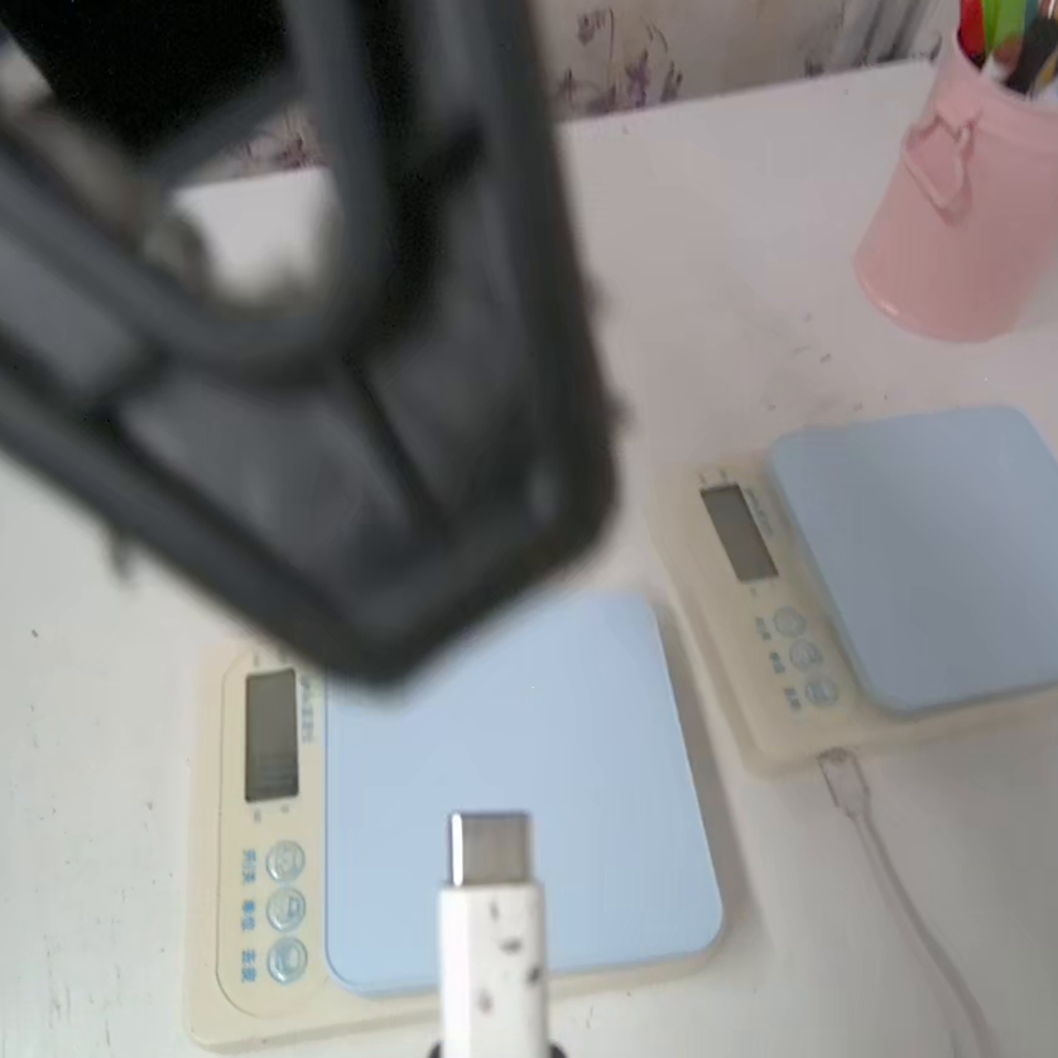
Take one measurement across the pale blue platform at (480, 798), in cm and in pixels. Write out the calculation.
True span: about 12.3 cm
Edge pixels: (326, 824), (689, 764)
Span in pixels = sqrt((689 - 326)^2 + (824 - 764)^2) = 368 px
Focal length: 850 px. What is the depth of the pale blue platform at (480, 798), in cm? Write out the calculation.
Depth = focal length * true span / span in pixels = 850 * 12.3 / 368 = 28.4 cm
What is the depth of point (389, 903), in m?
0.26
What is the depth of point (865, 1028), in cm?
28.6
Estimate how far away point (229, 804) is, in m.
0.29
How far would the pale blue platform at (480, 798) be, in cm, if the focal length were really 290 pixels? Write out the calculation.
Depth = focal length * true span / span in pixels = 290 * 12.3 / 368 = 9.7 cm
